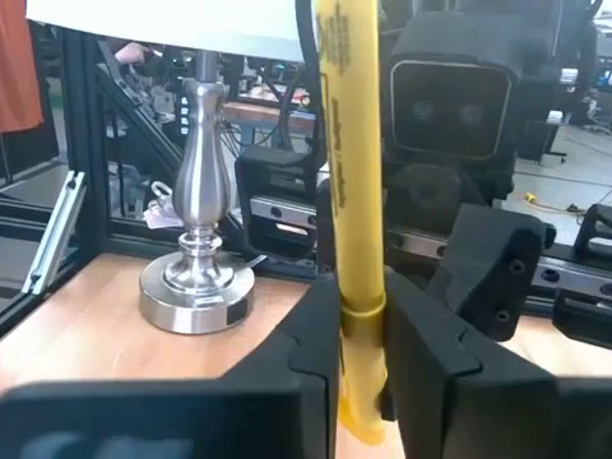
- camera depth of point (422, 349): 7.2 centimetres
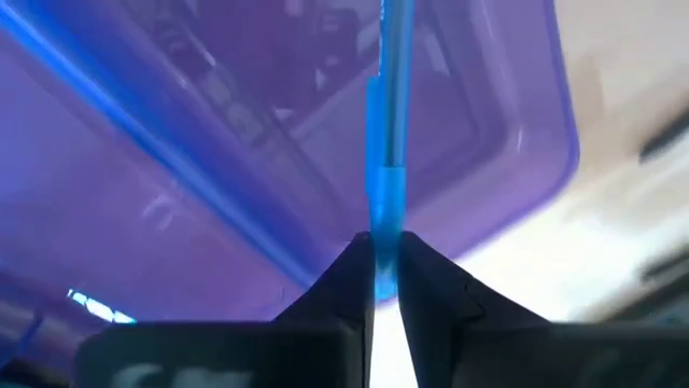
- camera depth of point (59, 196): 15.4 centimetres
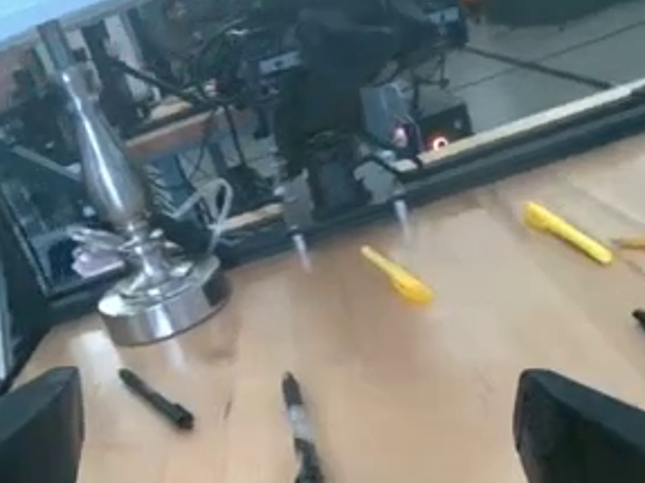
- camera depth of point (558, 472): 9.9 centimetres
